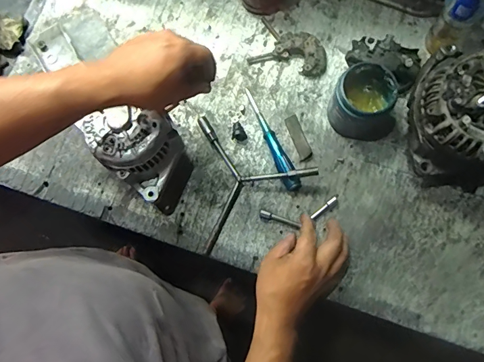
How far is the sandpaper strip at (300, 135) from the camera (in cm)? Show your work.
Opposite edges: (290, 115), (307, 159)
Actual size ≈ 8.1 cm
Apparent size = √((307 - 290)² + (159 - 115)²) = 47 px
Focal length ≈ 390 px
Depth = focal length × actual size / apparent size = 390 × 8.1 / 47 = 67.2 cm
